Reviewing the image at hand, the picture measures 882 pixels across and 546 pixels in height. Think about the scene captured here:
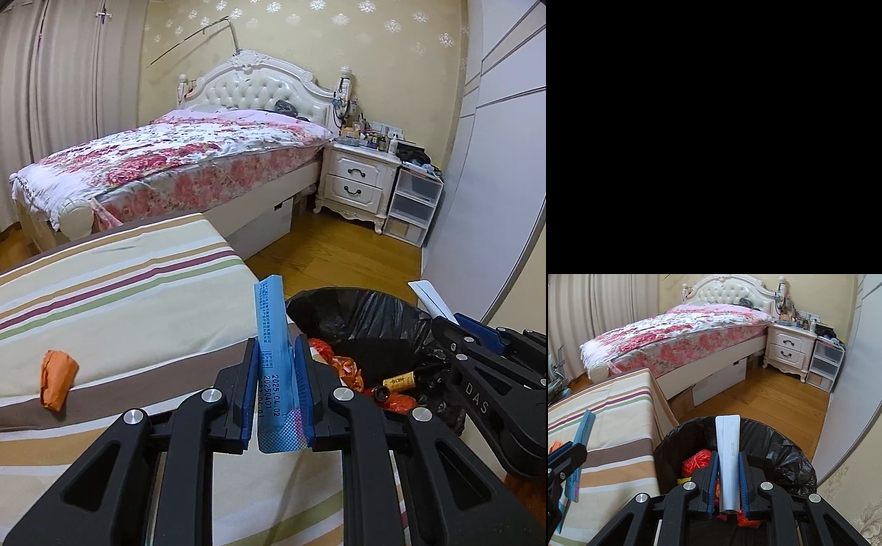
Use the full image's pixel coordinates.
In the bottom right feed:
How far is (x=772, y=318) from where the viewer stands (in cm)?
136.8

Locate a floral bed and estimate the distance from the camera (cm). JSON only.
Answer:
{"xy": [688, 329], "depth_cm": 84.1}

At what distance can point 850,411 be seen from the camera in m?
0.436

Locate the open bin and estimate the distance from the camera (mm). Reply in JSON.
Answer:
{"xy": [764, 436], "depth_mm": 297}

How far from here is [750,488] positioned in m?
0.074

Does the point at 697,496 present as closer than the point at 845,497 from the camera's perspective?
Yes

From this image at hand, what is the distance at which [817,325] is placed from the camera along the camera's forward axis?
124.1 cm

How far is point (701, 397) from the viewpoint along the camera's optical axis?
4.054ft

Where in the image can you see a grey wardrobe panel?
(875, 360)

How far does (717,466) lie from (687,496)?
39 mm

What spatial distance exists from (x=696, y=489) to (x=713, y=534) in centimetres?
18.0

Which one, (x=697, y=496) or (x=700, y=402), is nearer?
(x=697, y=496)

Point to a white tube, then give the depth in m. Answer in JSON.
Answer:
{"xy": [728, 446], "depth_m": 0.122}

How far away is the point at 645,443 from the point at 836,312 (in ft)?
6.876

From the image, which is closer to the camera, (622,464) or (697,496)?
(697,496)

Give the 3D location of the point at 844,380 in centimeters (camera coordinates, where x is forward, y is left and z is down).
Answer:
(83.8, -93.0, -23.1)

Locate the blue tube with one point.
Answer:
(582,436)

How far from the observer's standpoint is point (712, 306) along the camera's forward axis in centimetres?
170.7

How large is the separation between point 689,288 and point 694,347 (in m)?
2.299

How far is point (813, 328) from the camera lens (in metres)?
1.283

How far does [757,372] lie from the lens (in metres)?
1.674

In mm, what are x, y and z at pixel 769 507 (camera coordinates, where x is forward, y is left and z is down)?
(62, -25, 48)

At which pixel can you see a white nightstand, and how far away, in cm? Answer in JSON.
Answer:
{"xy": [789, 347], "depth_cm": 140.6}
